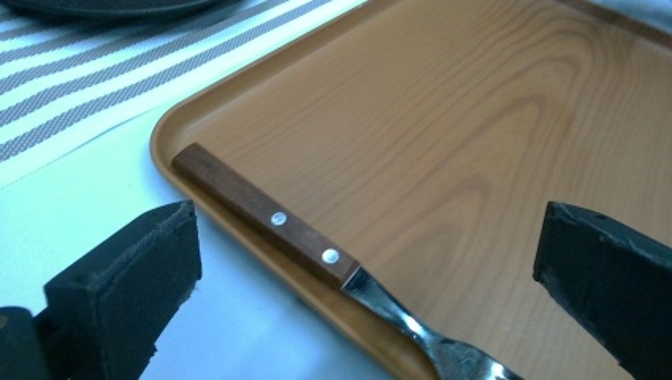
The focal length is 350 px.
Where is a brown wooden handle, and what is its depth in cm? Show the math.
Location: (262, 212)
Edges: (255, 227), (275, 201)
Apparent size = √((275 − 255)² + (227 − 201)²) = 33 px
Actual size ≈ 1.4 cm
Distance = focal length × actual size ÷ apparent size = 350 × 1.4 ÷ 33 = 14.8 cm
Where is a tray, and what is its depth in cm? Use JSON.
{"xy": [449, 113], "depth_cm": 21.5}
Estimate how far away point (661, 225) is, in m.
0.184
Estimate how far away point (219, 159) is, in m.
0.159
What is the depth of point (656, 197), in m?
0.196
